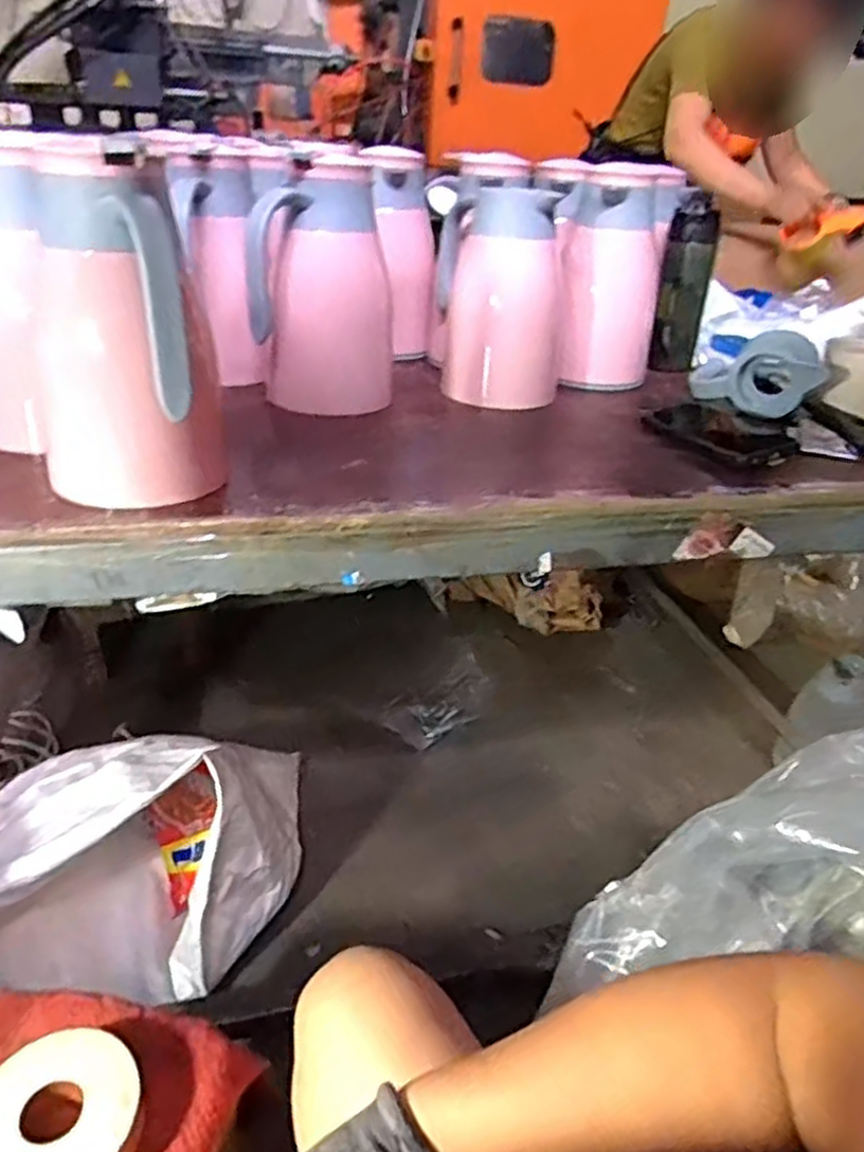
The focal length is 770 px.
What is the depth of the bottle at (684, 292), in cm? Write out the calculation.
Edges: (700, 189), (661, 372)
Physical span ~ 24.6 cm
Span in pixels = sqrt((700 - 661)**2 + (372 - 189)**2) = 187 px
Distance = focal length * physical span / span in pixels = 770 * 24.6 / 187 = 101.3 cm
